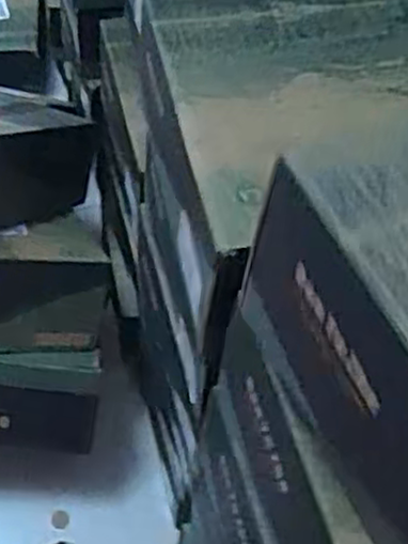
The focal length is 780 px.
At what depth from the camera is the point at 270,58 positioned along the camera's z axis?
1.815 feet

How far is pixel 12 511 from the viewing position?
114.0cm

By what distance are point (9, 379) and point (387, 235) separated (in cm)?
77.1

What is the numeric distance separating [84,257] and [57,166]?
0.149 m

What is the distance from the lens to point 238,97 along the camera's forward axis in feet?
1.747

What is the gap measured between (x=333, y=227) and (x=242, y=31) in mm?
307

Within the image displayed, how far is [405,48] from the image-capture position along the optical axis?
567mm

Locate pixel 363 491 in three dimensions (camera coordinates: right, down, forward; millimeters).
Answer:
(71, 98, 372)

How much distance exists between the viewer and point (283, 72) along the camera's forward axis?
1.801 feet

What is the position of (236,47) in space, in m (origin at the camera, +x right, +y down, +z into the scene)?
(0.023, -0.162, 0.558)

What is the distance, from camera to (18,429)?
1.012 metres

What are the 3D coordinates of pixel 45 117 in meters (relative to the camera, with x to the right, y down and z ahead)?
(-0.232, -0.227, 1.113)

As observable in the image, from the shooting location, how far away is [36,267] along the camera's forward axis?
95.6 centimetres

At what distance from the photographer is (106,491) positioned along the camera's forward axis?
43.67 inches

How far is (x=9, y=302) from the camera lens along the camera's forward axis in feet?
3.132

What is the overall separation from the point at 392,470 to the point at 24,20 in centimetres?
140.8
